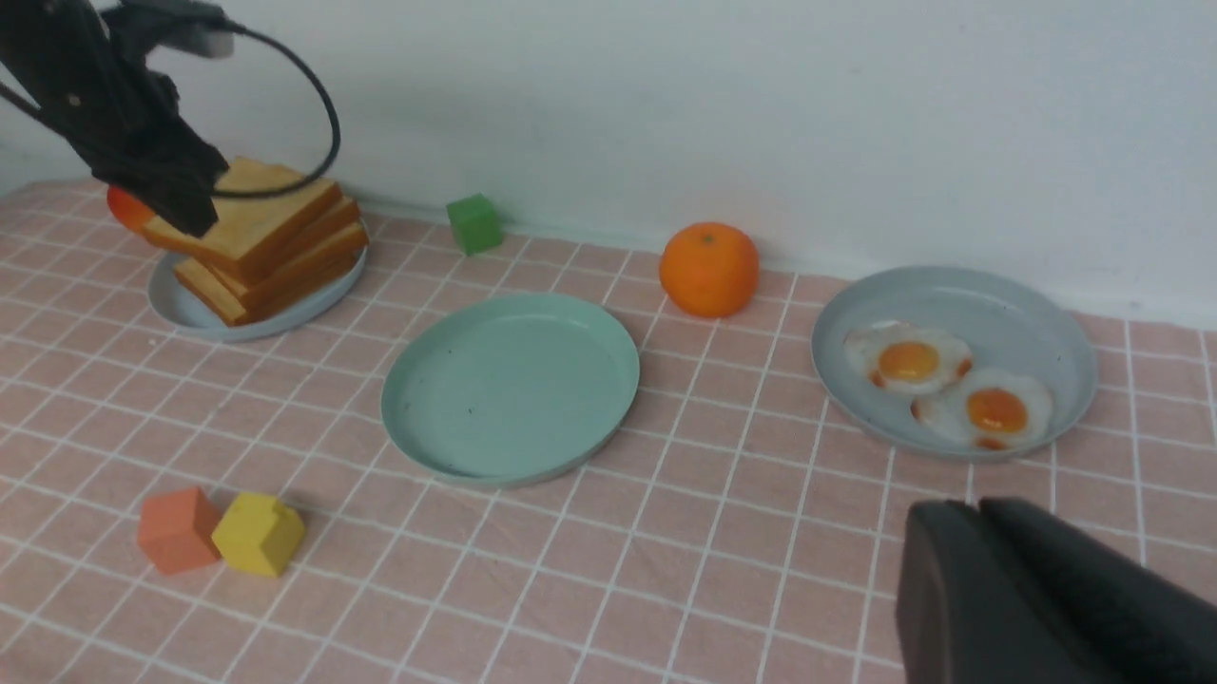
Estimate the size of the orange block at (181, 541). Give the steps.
Real size ~ 4.9 cm
Opposite edges: (170, 493), (188, 569)
Size in the image = sqrt((188 - 170)**2 + (569 - 493)**2) = 78 px
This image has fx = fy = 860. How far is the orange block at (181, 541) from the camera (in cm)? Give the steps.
Distance from the camera = focal length * real size / size in the image = 860 * 4.9 / 78 = 54.0 cm
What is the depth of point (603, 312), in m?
0.666
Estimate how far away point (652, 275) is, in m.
0.721
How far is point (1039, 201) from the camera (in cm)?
61.1
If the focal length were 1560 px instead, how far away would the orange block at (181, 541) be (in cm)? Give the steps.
Distance from the camera = focal length * real size / size in the image = 1560 * 4.9 / 78 = 98.0 cm
